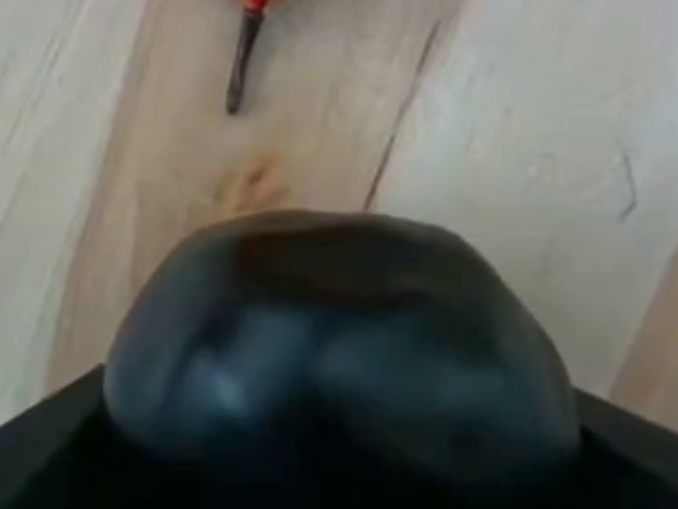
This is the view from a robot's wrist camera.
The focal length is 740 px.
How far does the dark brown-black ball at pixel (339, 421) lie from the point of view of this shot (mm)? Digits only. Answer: 72
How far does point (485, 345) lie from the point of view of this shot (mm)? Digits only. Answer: 78
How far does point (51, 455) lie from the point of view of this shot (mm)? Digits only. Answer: 72
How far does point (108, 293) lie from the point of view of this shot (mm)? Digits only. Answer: 105
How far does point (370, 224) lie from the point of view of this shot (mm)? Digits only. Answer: 89
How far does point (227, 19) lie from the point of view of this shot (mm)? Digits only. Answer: 102
